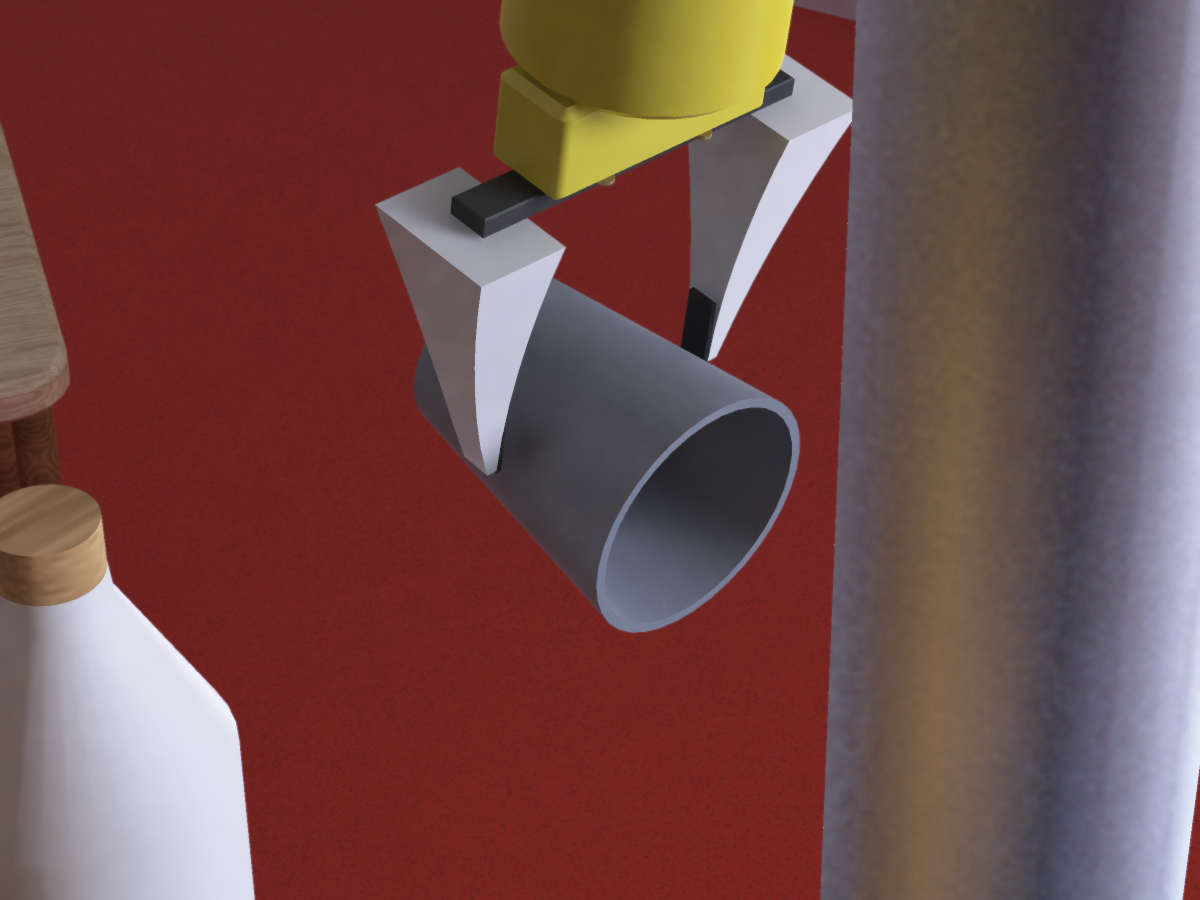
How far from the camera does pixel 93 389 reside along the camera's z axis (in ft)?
9.61

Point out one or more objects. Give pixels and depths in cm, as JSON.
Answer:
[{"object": "cup", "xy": [608, 443], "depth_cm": 85.4}]

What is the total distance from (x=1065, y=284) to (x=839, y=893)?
0.15 m

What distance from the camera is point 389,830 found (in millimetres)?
2458

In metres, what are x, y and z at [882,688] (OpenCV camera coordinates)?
(0.048, 0.040, 0.554)

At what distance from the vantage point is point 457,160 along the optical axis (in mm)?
3245

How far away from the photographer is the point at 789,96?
865 millimetres

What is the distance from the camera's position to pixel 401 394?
9.577 feet

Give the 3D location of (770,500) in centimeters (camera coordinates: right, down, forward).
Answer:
(4.7, 1.4, 90.4)

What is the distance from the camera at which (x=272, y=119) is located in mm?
3314

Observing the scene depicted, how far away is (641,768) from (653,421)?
167.9cm

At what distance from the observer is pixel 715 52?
77.9cm

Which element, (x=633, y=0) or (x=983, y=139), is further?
(x=633, y=0)

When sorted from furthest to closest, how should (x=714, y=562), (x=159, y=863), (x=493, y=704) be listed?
(x=493, y=704)
(x=714, y=562)
(x=159, y=863)

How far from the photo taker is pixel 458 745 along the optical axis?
2.54 m

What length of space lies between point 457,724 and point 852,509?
6.648 feet

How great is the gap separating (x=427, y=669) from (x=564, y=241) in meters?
0.64
